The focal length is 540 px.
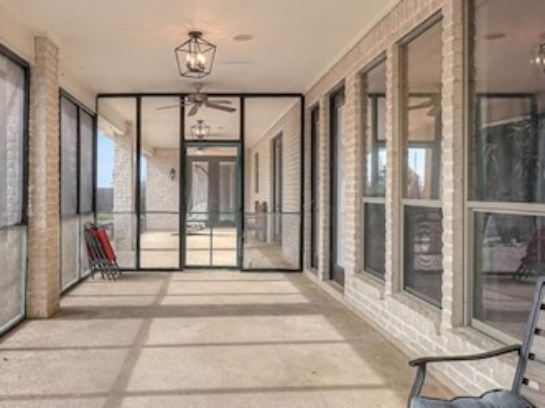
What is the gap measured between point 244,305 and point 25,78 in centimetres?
316

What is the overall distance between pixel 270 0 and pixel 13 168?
2.61 meters

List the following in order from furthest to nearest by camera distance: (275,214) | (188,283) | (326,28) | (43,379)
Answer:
(275,214) > (188,283) > (326,28) > (43,379)

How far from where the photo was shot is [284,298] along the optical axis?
20.3ft

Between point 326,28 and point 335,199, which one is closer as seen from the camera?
point 326,28

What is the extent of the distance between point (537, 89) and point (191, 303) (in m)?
3.94

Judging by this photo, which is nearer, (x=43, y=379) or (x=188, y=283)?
(x=43, y=379)

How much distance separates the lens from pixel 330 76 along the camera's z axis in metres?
6.65

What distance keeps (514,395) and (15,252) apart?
395cm

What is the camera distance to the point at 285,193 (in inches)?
376

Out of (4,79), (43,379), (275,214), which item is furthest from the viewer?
(275,214)

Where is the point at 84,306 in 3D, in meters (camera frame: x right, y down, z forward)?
(-1.97, 1.08, 5.48)

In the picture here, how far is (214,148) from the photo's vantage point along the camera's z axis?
9624 millimetres

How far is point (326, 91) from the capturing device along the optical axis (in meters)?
6.79

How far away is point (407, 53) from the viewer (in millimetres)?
4580

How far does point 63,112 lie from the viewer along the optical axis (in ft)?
20.6

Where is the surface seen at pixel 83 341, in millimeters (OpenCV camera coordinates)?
(-1541, 1117, 4247)

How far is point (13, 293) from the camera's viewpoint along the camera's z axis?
458 cm

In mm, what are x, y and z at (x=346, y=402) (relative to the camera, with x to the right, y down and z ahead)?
(411, 1145, 3235)

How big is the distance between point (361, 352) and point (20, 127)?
3.48 m

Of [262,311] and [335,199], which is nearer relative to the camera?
[262,311]

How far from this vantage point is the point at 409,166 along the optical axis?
4.54m

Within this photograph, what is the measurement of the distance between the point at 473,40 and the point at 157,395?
2.92m
